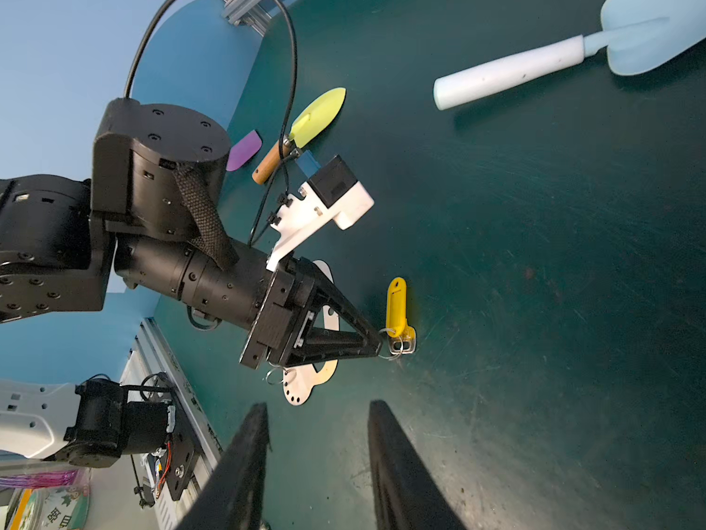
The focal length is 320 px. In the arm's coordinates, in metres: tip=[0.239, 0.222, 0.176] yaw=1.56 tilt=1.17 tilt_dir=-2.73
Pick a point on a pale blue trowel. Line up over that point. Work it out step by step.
Pale blue trowel: at (659, 16)
Where the gripper would land: (494, 423)
Offset right in the picture ≈ 0.160 m
Offset up in the picture ≈ 0.203 m
Picture right, in the arm's axes = (cos(yaw), sin(yaw)) = (cos(1.56), sin(1.56)) = (0.011, 1.000)
Picture up, in the arm's axes = (-sin(yaw), cos(yaw)) = (-1.000, 0.011)
Move = offset right × picture right + offset up × picture up = 0.160 × (0.011, 1.000) + 0.203 × (-1.000, 0.011) = (-0.201, 0.162) m
New position = tip + move = (0.239, 0.222) + (-0.201, 0.162) = (0.038, 0.384) m
Distance to move = √((-0.201)² + 0.162²) = 0.258 m
Lined up before the move (within 0.02 m)? 0.258 ≥ 0.02, so no
